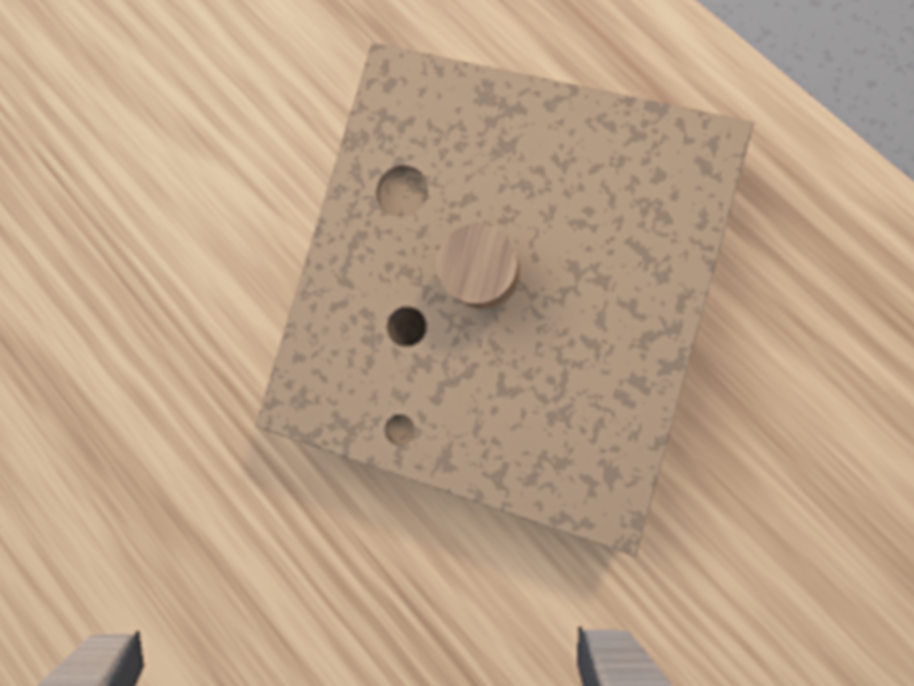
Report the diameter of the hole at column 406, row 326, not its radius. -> 0.01 meters
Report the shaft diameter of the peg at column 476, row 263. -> 0.02 meters
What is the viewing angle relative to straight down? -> 8 degrees
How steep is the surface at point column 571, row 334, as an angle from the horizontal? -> 0 degrees
